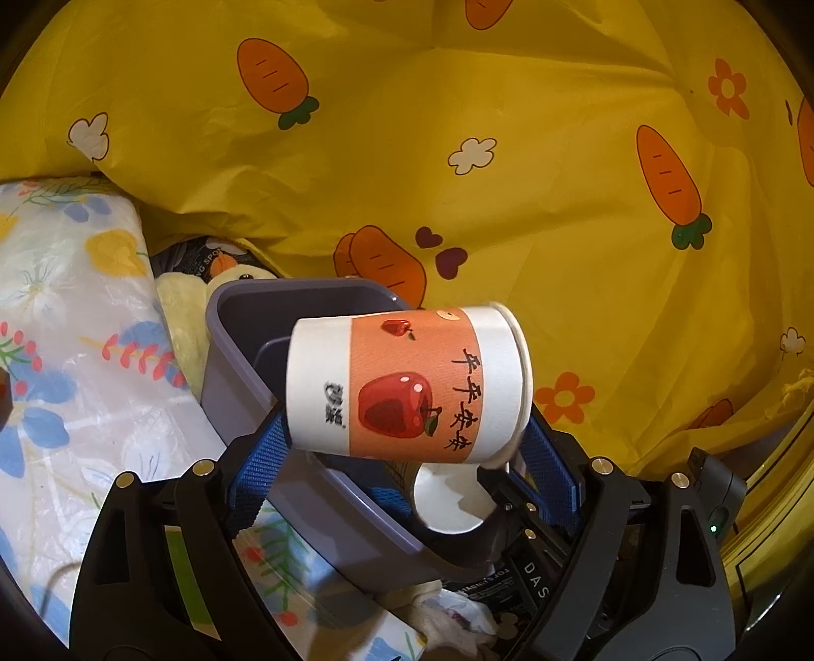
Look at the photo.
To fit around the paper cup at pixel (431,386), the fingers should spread 5 centimeters.
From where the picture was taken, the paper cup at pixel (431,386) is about 10 centimeters away.
